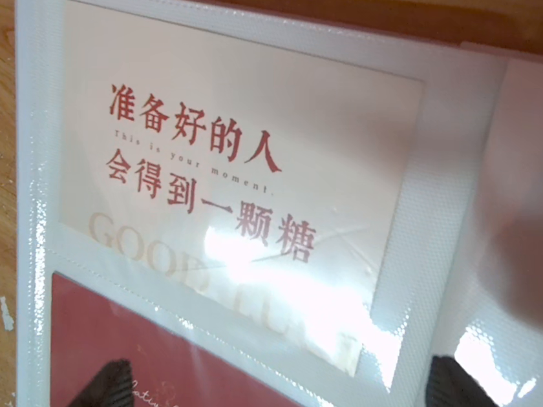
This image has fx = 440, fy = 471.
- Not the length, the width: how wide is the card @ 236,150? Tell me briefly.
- 3.7 inches, roughly.
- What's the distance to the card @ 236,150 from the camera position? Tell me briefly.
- 6.1 inches.
